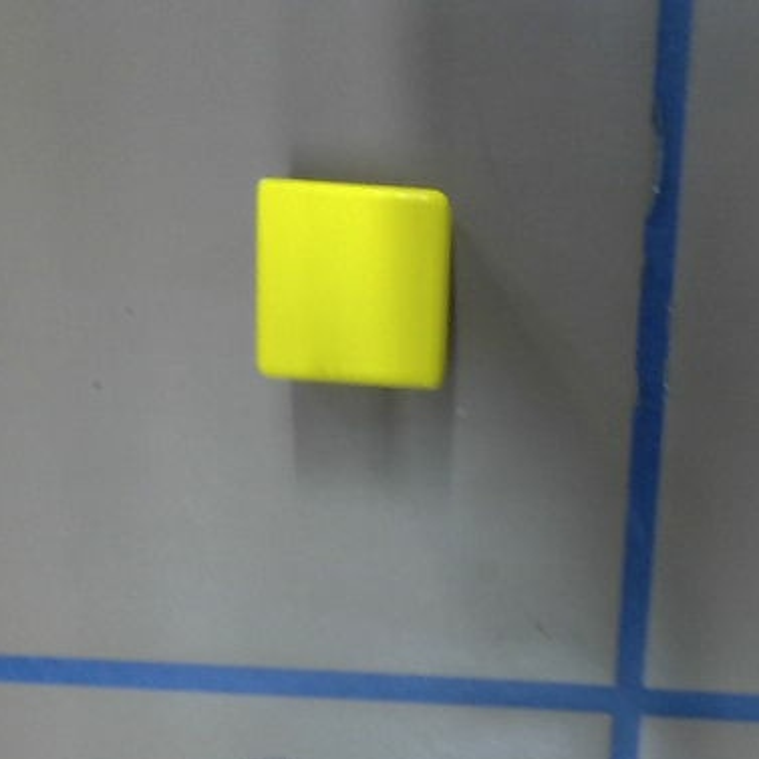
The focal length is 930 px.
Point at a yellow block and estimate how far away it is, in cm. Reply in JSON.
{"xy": [351, 256], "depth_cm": 25.7}
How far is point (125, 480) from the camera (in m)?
0.30
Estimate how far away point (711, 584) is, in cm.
30.5
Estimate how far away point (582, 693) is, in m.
0.32
